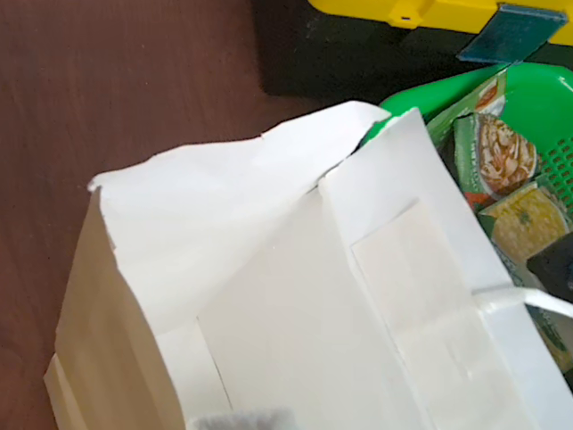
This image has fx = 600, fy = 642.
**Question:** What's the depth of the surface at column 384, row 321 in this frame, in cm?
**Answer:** The camera is 27.7 centimeters from the surface at column 384, row 321.

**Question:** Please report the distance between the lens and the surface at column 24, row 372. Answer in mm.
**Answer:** Depth: 389 millimeters.

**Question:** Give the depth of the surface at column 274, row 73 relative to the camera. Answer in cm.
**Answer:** 51.3 centimeters, roughly.

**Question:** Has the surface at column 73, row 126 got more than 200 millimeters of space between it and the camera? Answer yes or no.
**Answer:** yes

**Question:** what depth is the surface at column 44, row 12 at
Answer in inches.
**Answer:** Roughly 19.1 inches from the viewpoint.

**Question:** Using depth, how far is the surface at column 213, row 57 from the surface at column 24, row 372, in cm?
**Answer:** It's about 28.9 centimeters.

